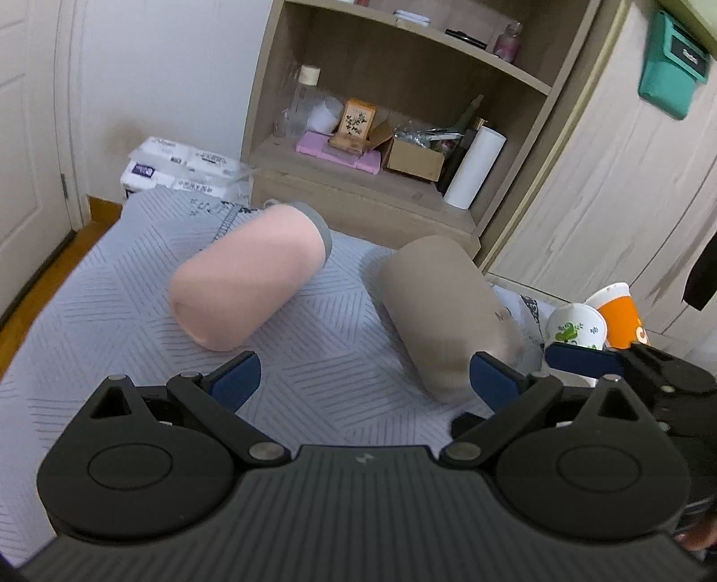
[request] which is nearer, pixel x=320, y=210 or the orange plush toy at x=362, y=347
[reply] This image doesn't seem to have an orange plush toy in it.
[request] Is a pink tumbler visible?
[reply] yes
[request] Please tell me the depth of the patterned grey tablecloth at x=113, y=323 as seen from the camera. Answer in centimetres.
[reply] Roughly 17.5 cm from the viewpoint.
